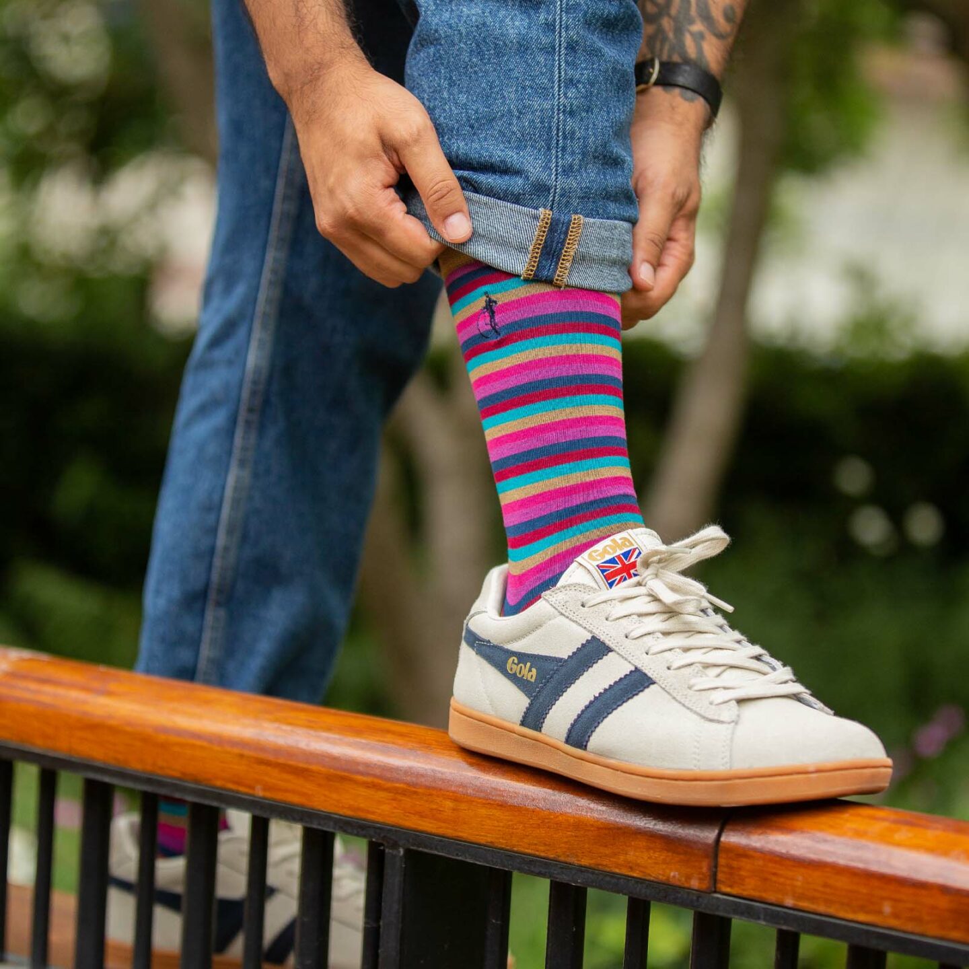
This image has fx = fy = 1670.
From this vantage point, how far off is the white suede sneaker seen at (650, 689)?
0.996 m

Identify the one closer to the camera: the wristwatch seen at (679, 79) or the rolled denim cuff seen at (542, 243).
The rolled denim cuff

Please report the distance between the lens and the striped sock seen at (546, 416).
1.071 m

What's the actual width across the striped sock seen at (546, 416)?
0.089 m

how big is the white suede sneaker seen at (650, 689) lengthwise
0.270 m

